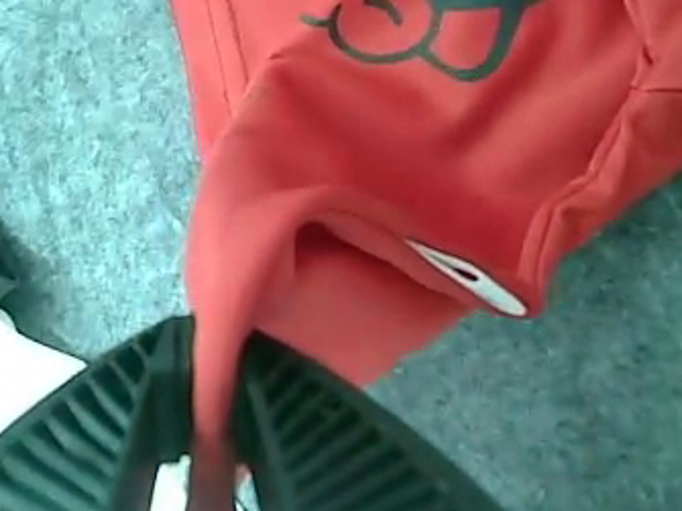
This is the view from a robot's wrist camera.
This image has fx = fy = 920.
the surface at (x=613, y=165) depth (from camera):
19 cm.
nearest to cam (the surface at (x=467, y=161)|the surface at (x=80, y=341)):
The surface at (x=467, y=161).
depth at the surface at (x=123, y=334):
25 cm.
the surface at (x=233, y=76) distance from lens:
22 cm.
